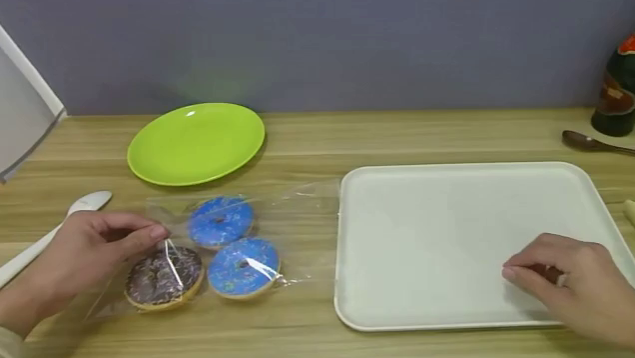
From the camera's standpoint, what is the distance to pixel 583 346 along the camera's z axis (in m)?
0.396

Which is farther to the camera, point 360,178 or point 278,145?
point 278,145

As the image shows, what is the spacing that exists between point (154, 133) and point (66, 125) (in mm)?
189

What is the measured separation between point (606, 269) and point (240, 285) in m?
0.325

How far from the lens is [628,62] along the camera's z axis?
49.6 cm

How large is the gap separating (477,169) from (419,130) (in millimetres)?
123

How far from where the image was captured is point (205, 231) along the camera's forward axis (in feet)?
1.677

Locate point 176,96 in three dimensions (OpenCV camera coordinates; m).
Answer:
(-0.211, -0.140, 0.709)

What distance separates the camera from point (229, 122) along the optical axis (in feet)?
2.025

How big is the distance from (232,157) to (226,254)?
0.163 metres

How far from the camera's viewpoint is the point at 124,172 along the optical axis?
631 millimetres

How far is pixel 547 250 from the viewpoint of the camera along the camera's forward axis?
380 mm

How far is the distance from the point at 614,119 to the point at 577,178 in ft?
0.472

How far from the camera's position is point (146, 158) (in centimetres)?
60.7

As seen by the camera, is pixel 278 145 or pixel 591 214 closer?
pixel 591 214

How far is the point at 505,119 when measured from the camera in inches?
24.67

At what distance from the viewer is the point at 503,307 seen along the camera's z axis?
16.56 inches

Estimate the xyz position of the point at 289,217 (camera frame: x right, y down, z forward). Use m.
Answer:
(-0.030, 0.046, 0.532)

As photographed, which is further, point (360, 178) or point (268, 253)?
point (360, 178)

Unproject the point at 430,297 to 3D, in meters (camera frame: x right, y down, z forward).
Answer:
(0.109, 0.125, 0.441)

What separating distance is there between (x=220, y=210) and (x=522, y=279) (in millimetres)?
320

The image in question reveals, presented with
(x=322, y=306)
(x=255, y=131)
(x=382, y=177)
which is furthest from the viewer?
(x=255, y=131)

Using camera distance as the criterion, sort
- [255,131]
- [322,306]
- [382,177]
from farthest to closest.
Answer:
1. [255,131]
2. [382,177]
3. [322,306]
